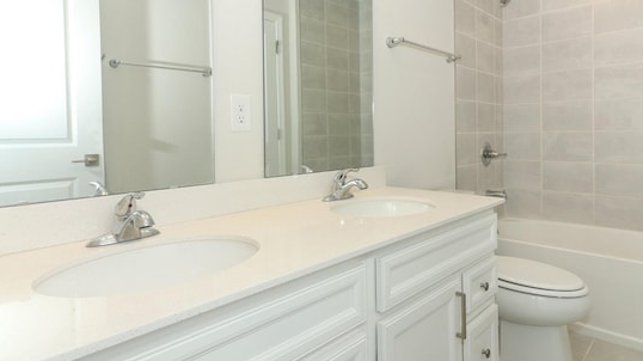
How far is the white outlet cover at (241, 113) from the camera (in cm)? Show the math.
Opposite edges: (240, 94), (241, 131)
True span ≈ 11.7 cm
Apparent span = sqrt((241 - 240)^2 + (131 - 94)^2) = 37 px
Focal length ≈ 370 px
Distance from the camera = focal length * true span / apparent span = 370 * 11.7 / 37 = 117.0 cm
